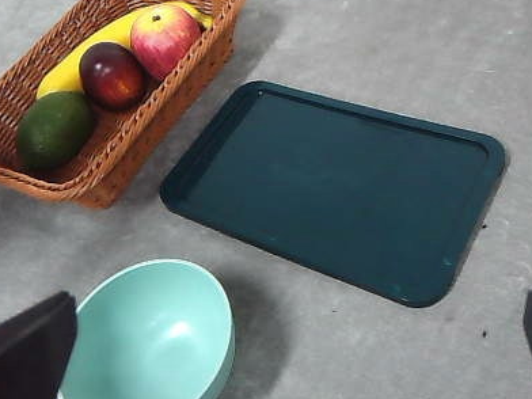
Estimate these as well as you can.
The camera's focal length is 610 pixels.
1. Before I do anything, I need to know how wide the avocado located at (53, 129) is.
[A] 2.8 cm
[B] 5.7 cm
[B] 5.7 cm
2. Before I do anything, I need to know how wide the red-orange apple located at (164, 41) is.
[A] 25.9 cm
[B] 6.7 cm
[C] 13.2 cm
[B] 6.7 cm
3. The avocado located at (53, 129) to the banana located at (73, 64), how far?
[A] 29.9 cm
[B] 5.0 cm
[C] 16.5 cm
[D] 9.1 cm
[D] 9.1 cm
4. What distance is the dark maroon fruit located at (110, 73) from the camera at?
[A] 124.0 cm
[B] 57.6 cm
[B] 57.6 cm
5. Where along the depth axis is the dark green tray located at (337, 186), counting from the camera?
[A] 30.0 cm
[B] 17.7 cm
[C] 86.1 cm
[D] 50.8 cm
[D] 50.8 cm
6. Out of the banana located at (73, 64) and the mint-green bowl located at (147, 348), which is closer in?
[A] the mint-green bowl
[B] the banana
[A] the mint-green bowl
